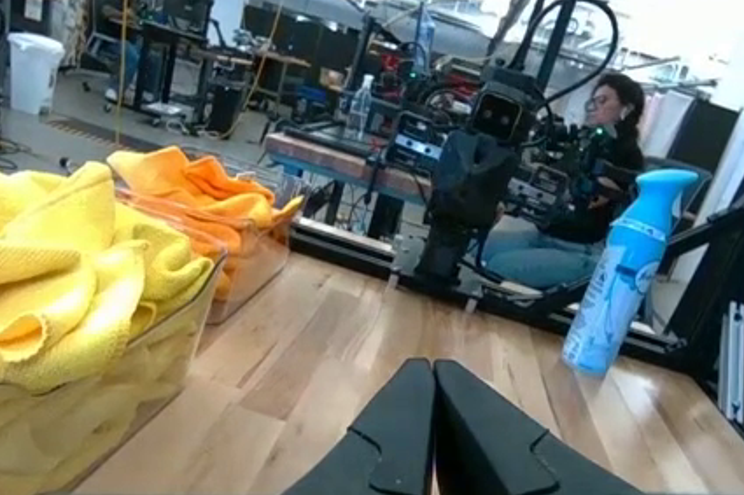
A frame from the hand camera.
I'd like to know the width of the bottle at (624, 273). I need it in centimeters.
5.9 centimeters
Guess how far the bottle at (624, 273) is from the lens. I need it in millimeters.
618 millimeters
